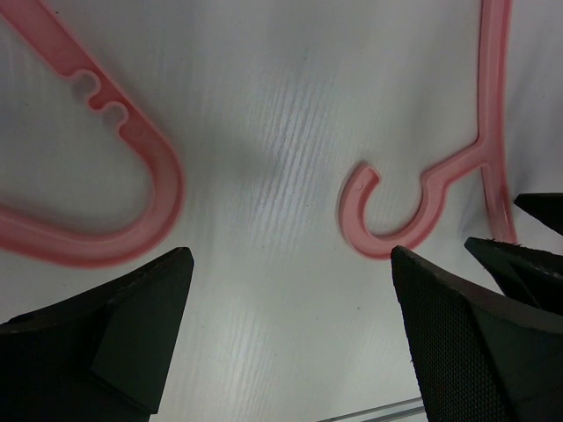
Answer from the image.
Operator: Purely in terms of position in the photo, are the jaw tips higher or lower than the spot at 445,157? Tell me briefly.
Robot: The jaw tips are lower in the photo.
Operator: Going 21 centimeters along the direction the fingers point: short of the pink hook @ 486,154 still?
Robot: no
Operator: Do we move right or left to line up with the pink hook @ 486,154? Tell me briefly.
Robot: To bring the tool in line with the pink hook @ 486,154, nudge it right.
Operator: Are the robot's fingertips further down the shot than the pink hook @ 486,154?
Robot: Yes.
